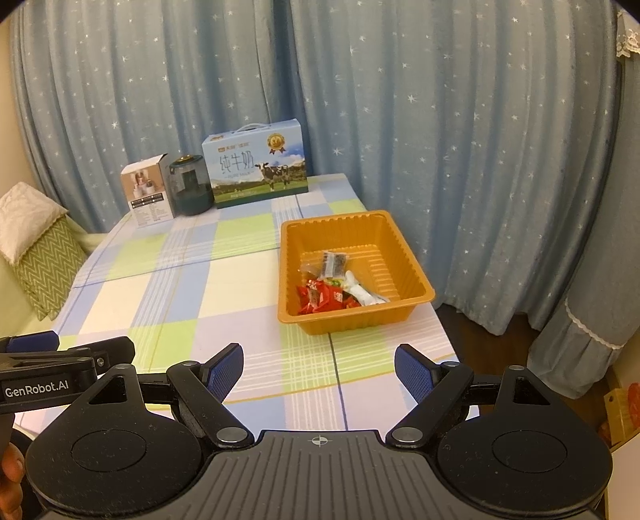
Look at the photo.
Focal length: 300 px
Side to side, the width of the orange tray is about 216 millimeters.
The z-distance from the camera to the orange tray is 564 millimeters.
